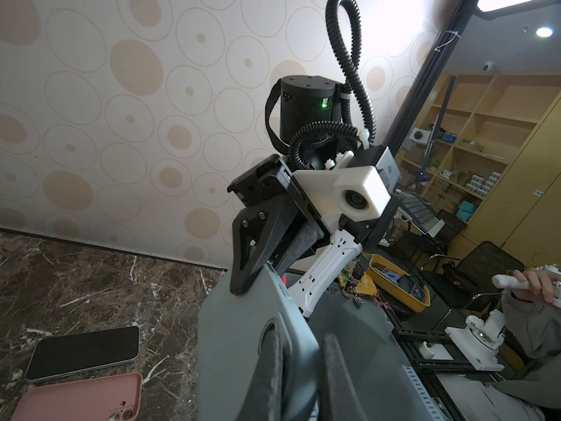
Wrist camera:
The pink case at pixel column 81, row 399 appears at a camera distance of 39.4 cm.
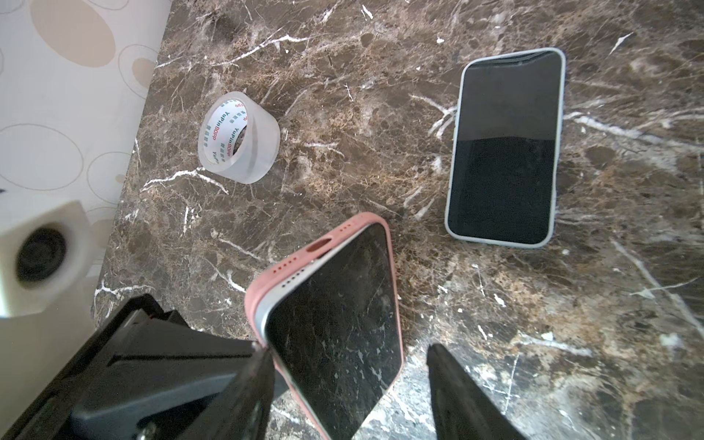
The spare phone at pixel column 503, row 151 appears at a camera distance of 19.8 cm.
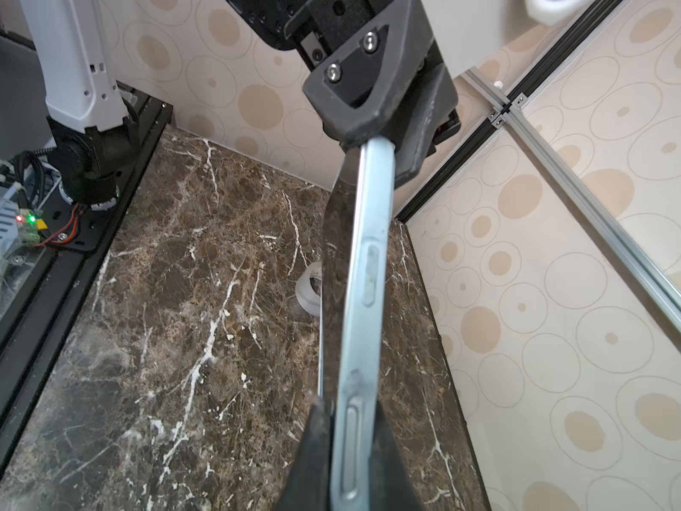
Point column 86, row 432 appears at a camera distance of 32.9 cm.
